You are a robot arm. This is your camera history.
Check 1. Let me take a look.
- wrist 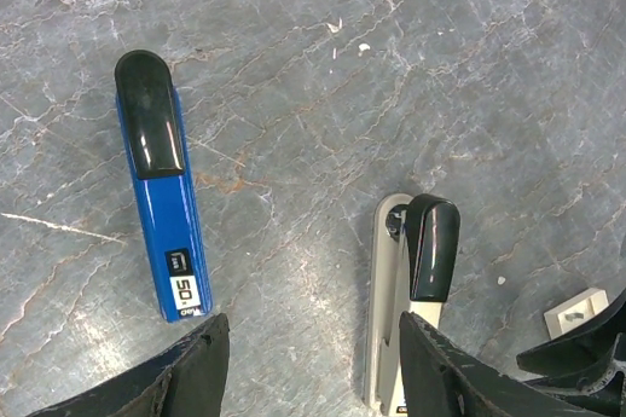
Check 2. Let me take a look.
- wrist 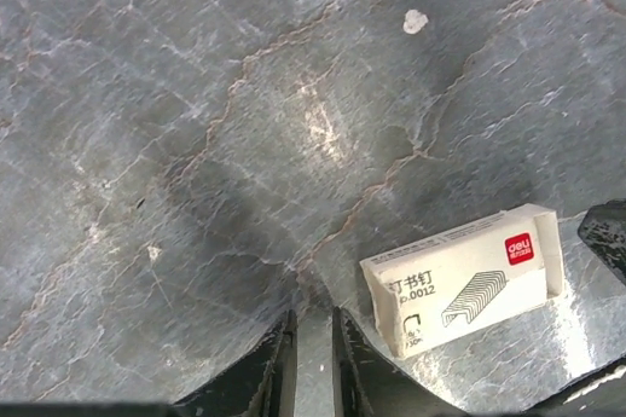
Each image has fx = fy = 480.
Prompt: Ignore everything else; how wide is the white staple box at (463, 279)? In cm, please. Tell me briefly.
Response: Width-wise, the white staple box at (463, 279) comes in at 3.3 cm.

